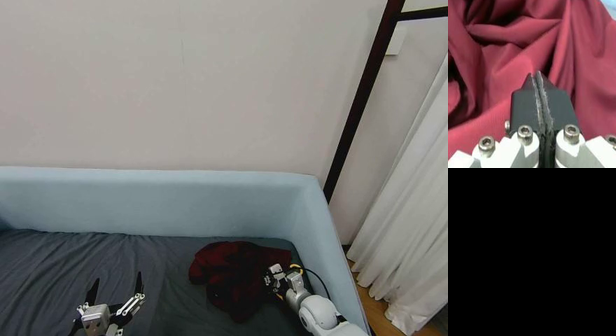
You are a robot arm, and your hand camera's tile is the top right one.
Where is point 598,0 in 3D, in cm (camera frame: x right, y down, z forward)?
(8.7, -8.3, 25.6)

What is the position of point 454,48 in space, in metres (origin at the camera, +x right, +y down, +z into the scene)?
(-0.064, -0.022, 0.152)

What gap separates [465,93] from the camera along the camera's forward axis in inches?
6.62

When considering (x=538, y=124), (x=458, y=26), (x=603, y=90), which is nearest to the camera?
(x=538, y=124)

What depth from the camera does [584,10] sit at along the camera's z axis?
0.25 meters

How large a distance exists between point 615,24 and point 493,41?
169mm

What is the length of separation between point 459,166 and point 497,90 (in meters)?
0.10

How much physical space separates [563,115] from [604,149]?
3.1 centimetres

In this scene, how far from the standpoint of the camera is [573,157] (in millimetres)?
88

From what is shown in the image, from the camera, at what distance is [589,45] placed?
0.25m

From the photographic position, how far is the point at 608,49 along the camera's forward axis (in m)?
0.25

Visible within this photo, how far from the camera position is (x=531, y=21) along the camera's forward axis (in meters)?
0.19

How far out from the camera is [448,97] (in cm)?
15.5

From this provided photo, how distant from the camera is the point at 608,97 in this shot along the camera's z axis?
0.21m

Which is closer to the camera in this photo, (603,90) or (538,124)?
(538,124)

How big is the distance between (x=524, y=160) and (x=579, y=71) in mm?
141

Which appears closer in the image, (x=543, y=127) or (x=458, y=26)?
(x=543, y=127)

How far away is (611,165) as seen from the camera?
0.235 ft

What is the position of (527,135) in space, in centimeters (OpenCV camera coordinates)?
(-0.2, 1.8, 9.0)

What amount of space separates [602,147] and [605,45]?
0.632 feet

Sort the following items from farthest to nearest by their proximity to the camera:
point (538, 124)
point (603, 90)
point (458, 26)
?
point (603, 90) > point (458, 26) > point (538, 124)

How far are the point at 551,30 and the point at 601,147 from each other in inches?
4.91
